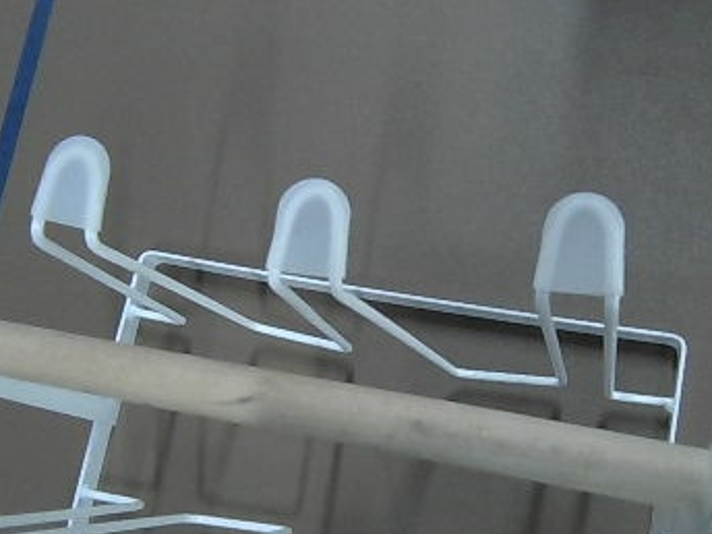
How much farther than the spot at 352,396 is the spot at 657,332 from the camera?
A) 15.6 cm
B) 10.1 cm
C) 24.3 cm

A

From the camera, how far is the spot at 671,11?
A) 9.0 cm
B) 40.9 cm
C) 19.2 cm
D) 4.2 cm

B

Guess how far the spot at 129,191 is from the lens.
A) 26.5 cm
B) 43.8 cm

B

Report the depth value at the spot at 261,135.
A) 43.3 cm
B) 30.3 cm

A

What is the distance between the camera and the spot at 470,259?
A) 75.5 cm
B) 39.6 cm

B

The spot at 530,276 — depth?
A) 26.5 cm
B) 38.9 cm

B

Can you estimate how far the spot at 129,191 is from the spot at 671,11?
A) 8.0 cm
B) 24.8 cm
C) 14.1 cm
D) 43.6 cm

B

